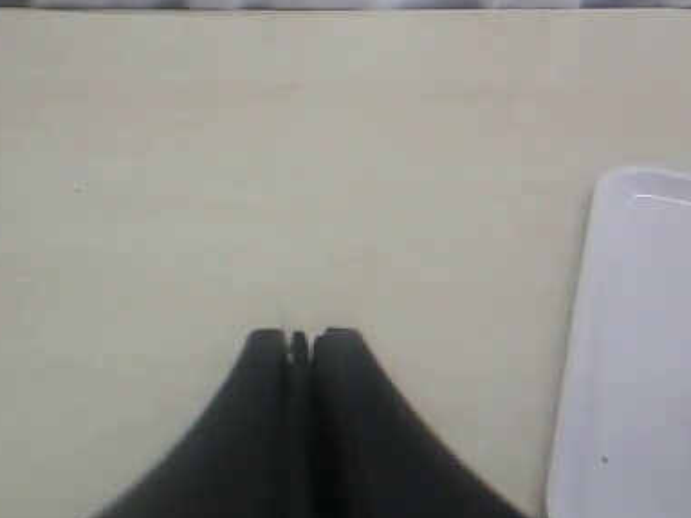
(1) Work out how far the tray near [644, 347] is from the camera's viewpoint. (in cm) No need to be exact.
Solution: 38 cm
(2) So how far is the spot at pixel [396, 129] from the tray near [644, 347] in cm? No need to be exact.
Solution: 21 cm
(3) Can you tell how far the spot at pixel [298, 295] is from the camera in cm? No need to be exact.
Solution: 41 cm
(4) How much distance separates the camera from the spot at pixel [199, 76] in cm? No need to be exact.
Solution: 57 cm
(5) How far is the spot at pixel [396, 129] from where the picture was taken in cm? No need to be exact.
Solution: 52 cm
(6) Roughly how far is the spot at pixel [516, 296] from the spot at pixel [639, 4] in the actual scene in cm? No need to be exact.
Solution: 35 cm
